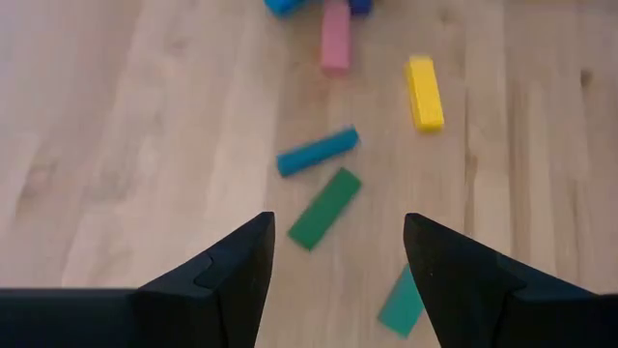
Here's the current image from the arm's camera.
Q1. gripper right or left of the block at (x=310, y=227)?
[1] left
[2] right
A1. 2

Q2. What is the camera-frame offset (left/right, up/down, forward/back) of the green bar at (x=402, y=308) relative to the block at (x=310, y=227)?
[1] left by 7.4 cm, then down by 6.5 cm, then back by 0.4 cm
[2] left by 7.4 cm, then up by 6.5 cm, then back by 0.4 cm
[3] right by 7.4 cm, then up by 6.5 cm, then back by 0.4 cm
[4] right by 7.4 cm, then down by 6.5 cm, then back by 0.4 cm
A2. 4

